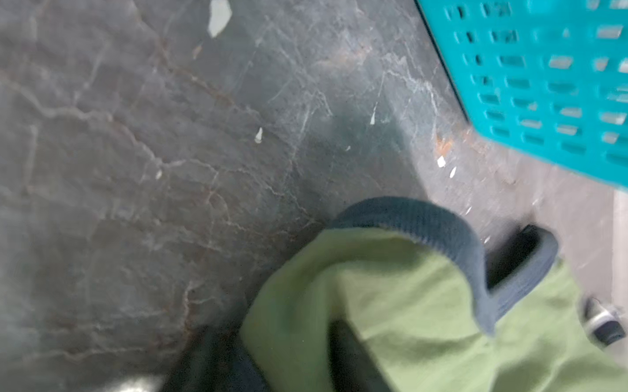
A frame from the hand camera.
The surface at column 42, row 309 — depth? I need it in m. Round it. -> 0.07 m.
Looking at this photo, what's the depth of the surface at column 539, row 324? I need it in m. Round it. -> 0.26 m.
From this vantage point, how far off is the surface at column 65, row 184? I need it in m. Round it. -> 0.06 m.
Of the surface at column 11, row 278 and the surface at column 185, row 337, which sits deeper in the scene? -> The surface at column 185, row 337.
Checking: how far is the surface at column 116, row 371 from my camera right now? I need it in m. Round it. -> 0.08 m.
